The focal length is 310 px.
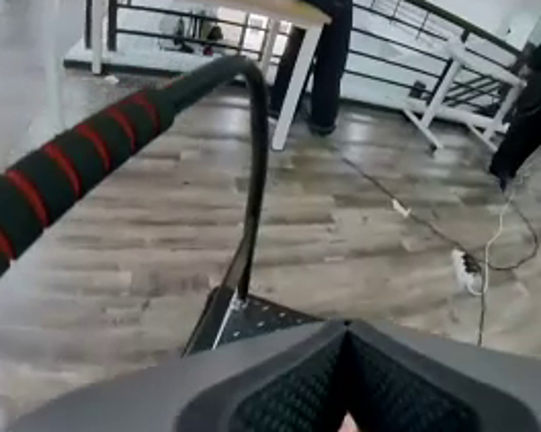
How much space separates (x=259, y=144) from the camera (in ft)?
1.536

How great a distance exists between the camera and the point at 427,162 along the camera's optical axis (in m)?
1.978

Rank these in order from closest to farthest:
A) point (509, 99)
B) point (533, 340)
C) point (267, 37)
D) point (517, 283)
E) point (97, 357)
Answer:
point (97, 357), point (533, 340), point (517, 283), point (267, 37), point (509, 99)

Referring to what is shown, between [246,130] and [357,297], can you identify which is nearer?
[357,297]

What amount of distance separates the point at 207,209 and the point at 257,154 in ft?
2.745

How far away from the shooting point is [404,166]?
6.117 feet

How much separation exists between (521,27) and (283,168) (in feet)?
18.717

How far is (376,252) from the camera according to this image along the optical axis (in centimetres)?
129.8

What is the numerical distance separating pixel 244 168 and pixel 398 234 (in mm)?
814

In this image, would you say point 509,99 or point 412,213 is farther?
point 509,99

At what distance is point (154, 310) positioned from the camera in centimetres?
95.3

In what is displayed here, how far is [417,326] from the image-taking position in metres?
1.062

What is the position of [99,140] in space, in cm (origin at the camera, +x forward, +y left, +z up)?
(17.4, 10.2, 4.1)

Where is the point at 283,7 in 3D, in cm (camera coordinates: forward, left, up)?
(110.9, -2.3, 86.3)

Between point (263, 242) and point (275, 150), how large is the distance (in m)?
0.645

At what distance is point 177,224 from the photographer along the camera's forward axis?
3.926 feet

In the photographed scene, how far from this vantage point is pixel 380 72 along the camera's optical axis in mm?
2381

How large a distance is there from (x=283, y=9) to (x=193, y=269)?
1062 mm

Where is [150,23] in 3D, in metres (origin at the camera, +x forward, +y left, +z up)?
(2.091, 0.984, 1.427)

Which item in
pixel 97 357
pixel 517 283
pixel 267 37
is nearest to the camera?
pixel 97 357

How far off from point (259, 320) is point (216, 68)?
66.6cm

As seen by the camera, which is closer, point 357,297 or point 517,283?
point 357,297

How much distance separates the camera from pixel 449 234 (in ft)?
4.845
